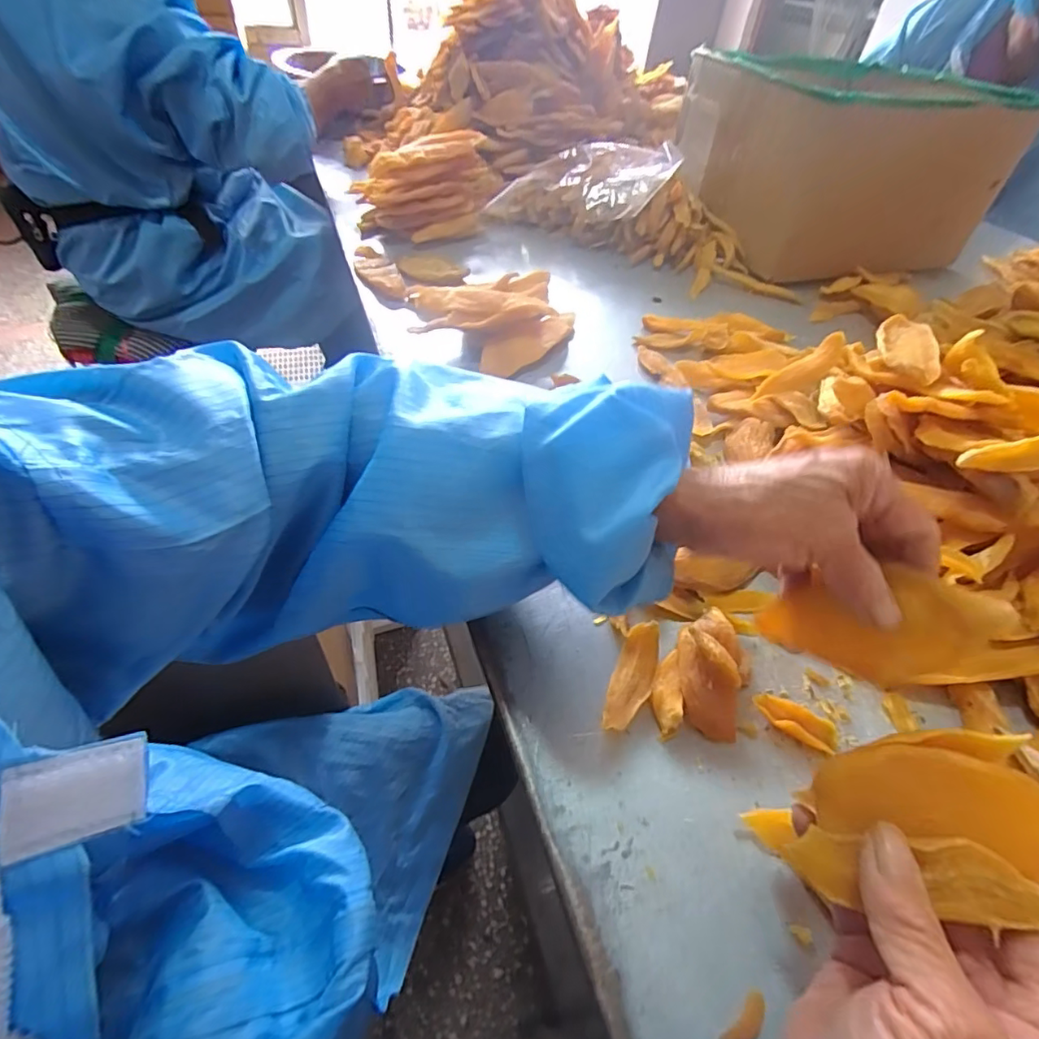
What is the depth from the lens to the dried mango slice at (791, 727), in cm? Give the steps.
Edge pixels: (753, 698), (837, 747)
Real span across the line of sight ≈ 5.7 cm
Span in pixels = √((837 - 753)² + (747 - 698)²) = 97 px
Focal length ≈ 540 px
Distance from the camera = focal length · real span / span in pixels = 540 · 5.7 / 97 = 31.7 cm
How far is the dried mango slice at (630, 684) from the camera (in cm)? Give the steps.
Edge pixels: (650, 621), (616, 732)
Real span across the line of sight ≈ 6.9 cm
Span in pixels = √((650 - 616)² + (732 - 621)²) = 116 px
Distance from the camera = focal length · real span / span in pixels = 540 · 6.9 / 116 = 32.1 cm
